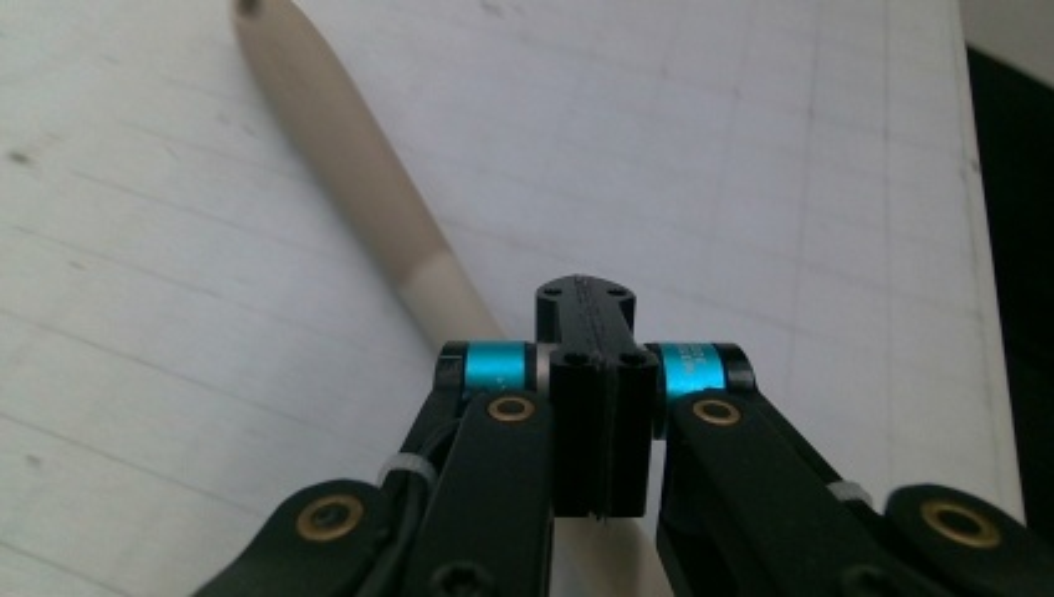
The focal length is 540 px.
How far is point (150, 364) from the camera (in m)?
0.119
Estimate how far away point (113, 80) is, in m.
0.161
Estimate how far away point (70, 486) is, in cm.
10.6
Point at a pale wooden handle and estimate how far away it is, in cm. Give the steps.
Position in the image: (326, 120)
Opposite edges: (332, 190), (394, 153)
Size in the image = sqrt((394 - 332)^2 + (190 - 153)^2) = 72 px
Real size ≈ 1.9 cm
Depth = focal length * real size / size in the image = 540 * 1.9 / 72 = 14.2 cm
